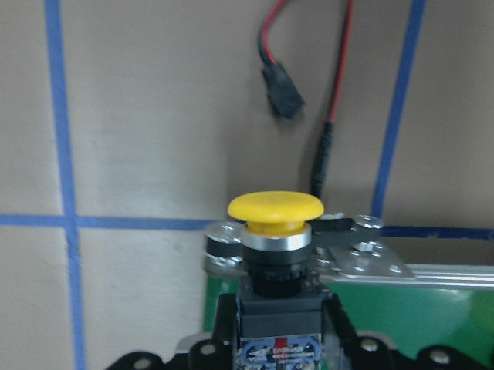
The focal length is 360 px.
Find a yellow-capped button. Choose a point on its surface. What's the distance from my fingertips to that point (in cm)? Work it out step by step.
Where the fingertips would meet: pixel (276, 314), depth ≈ 16.0 cm
Yellow-capped button: pixel (273, 213), depth ≈ 14.6 cm
Ahead = object depth - fingertip depth = 14.6 - 16.0 = -1.4 cm
Right of the fingertips ≈ -0.2 cm
Down from the fingertips ≈ -4.6 cm
Straight-line distance = √(ahead² + right² + down²) = √((-1.4)² + (-0.2)² + (-4.6)²) = 4.8 cm
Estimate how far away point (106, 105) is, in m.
0.250
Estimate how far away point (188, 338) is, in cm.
14.4
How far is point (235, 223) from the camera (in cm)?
23.0
